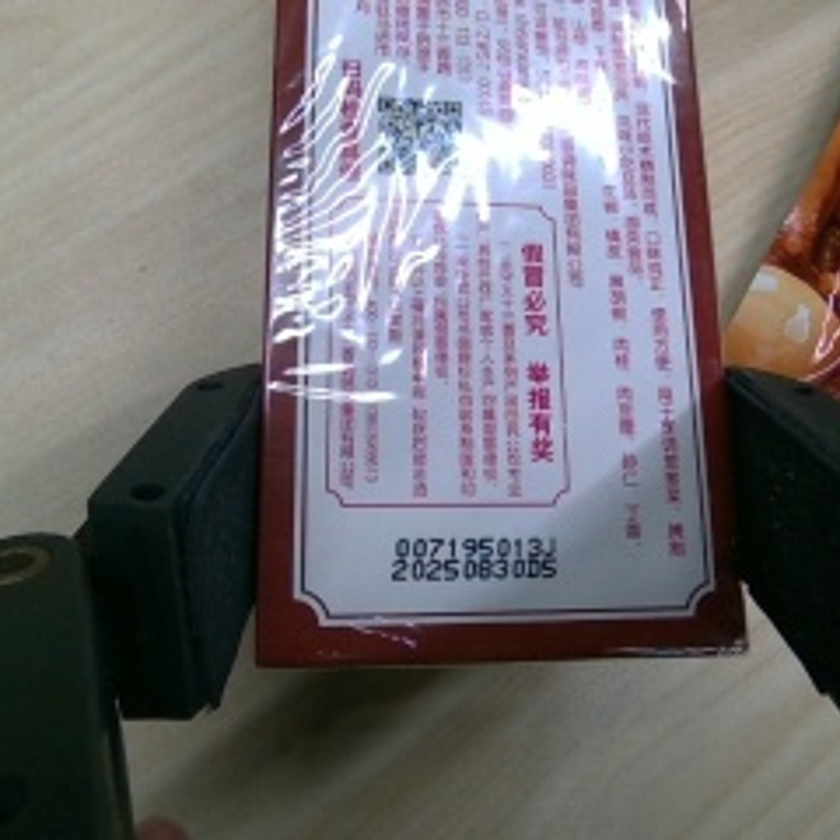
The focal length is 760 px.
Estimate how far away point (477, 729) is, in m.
0.115
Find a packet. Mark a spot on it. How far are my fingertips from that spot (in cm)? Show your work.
Where the fingertips would meet: pixel (516, 463), depth ≈ 11.2 cm
Packet: pixel (495, 449), depth ≈ 8.4 cm
Forward = object depth − fingertip depth = 8.4 − 11.2 = -2.8 cm
Right of the fingertips ≈ -0.5 cm
Down from the fingertips ≈ -0.3 cm
Distance = √(forward² + right² + down²) = √((-2.8)² + (-0.5)² + (-0.3)²) = 2.9 cm
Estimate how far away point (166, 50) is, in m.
0.126
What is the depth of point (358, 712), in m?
0.112
